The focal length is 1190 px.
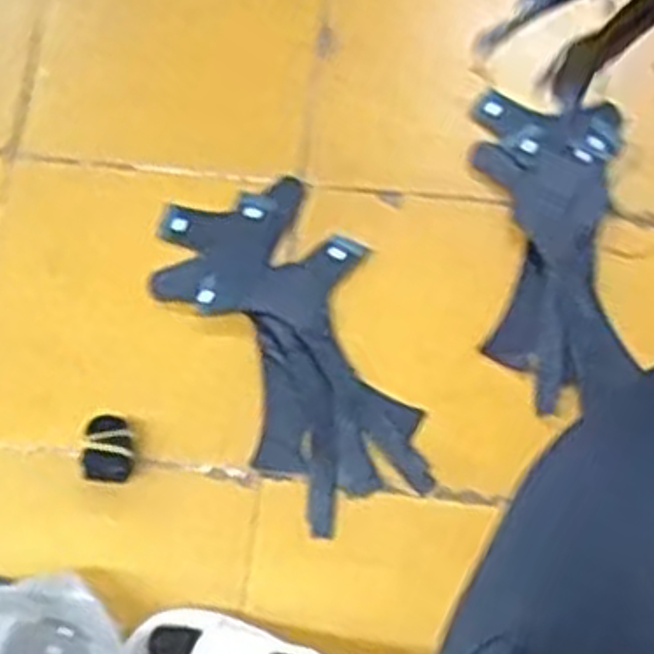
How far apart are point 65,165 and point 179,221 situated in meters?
0.09

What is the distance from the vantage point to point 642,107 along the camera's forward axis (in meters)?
0.80

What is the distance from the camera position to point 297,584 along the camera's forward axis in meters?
0.71

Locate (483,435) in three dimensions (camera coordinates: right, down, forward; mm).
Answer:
(96, 68, 738)

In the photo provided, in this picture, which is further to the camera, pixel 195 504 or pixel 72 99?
pixel 72 99

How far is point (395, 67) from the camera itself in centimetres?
82.6

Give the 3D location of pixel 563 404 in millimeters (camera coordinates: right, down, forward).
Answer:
(147, 48, 744)

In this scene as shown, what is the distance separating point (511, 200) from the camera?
0.79 metres

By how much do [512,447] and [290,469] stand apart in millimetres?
138

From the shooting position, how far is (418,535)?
716 mm

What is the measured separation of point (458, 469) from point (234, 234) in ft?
0.69

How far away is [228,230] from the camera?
2.566ft

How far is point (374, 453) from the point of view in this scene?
0.73 m

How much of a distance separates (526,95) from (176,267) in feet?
0.86

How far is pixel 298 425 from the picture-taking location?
29.01 inches

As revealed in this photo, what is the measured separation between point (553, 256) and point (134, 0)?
0.34 m

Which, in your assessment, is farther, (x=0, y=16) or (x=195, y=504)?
(x=0, y=16)

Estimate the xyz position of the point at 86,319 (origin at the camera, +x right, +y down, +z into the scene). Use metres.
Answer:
(-0.155, -0.004, 0.764)

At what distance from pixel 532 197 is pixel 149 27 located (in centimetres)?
28.8

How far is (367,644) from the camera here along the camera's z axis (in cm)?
70.1

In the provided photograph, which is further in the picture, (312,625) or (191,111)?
(191,111)
